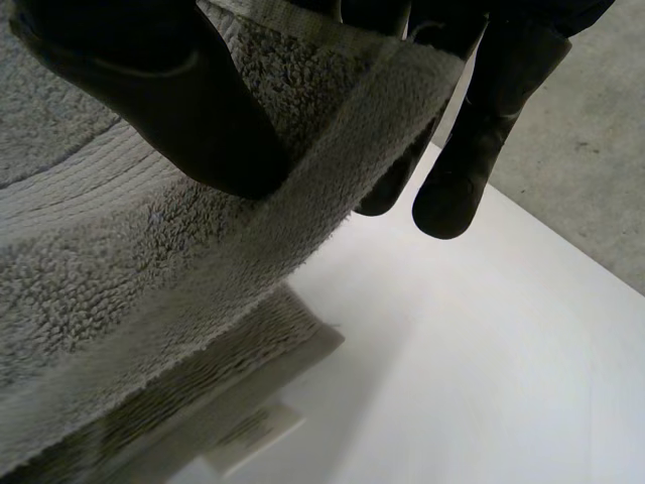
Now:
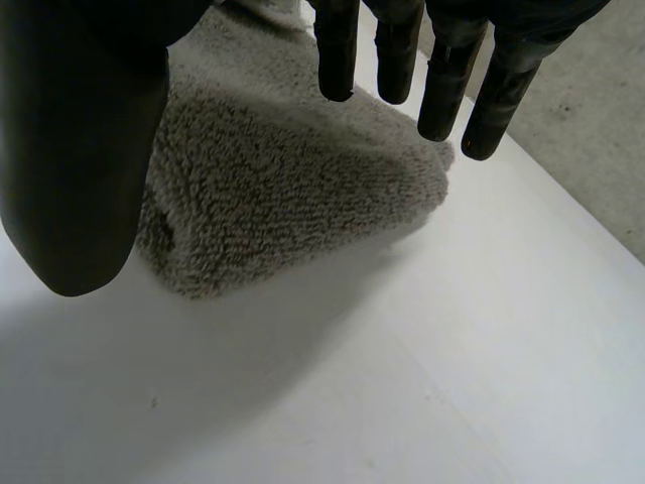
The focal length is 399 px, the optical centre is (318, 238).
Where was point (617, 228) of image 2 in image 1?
[512, 190]
